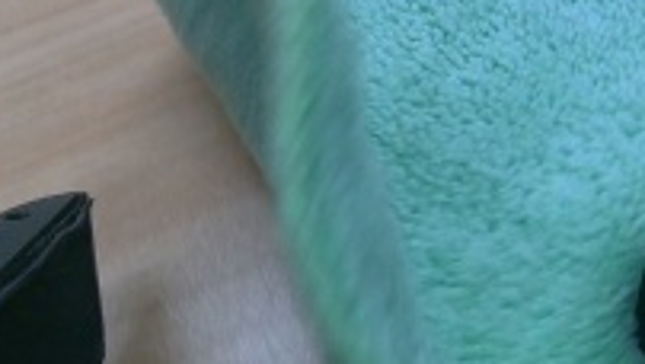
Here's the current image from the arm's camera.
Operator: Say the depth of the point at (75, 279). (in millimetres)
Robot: About 86 millimetres.
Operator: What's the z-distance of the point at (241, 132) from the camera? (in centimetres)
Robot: About 11.8 centimetres.
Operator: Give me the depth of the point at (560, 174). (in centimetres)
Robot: About 10.5 centimetres.
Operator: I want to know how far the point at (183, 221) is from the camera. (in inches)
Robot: About 4.5 inches.
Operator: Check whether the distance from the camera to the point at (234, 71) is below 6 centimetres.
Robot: No.
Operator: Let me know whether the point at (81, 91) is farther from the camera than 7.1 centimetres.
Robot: Yes.
